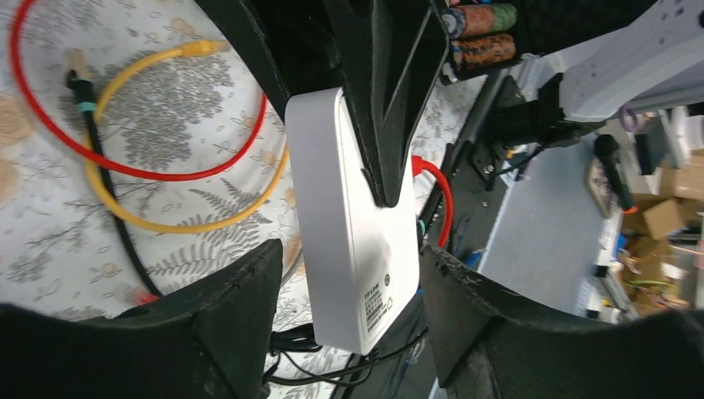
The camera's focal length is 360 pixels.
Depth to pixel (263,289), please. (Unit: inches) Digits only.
4.8

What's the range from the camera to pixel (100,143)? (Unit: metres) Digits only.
0.253

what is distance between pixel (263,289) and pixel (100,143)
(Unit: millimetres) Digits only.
212

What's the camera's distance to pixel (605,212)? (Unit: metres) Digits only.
0.848

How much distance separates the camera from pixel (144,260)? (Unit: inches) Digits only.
10.8

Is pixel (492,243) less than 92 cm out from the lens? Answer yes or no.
Yes.

